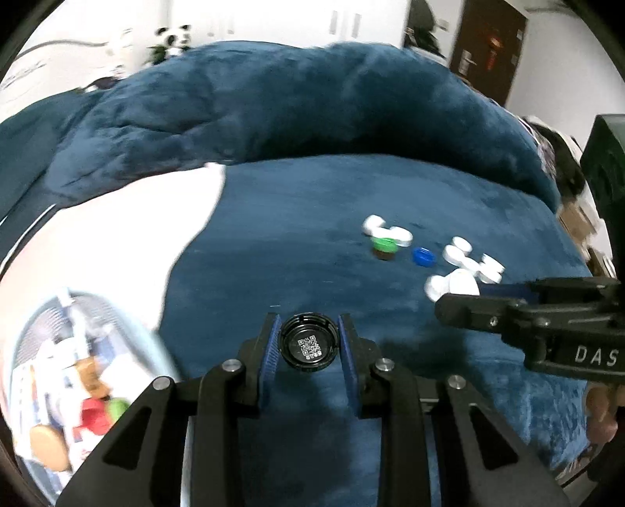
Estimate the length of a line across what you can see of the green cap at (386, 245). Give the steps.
Real size: about 3.0 cm
Edges: (373, 244), (397, 246)
Apparent size = sqrt((397 - 373)^2 + (246 - 244)^2) = 24 px
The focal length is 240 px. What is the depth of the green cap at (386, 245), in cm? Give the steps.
Depth = focal length * real size / apparent size = 240 * 3.0 / 24 = 30.0 cm
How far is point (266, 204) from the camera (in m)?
0.357
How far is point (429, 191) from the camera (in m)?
0.422
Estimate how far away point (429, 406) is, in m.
0.064
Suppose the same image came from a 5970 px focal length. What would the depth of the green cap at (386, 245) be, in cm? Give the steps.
Depth = focal length * real size / apparent size = 5970 * 3.0 / 24 = 746.2 cm
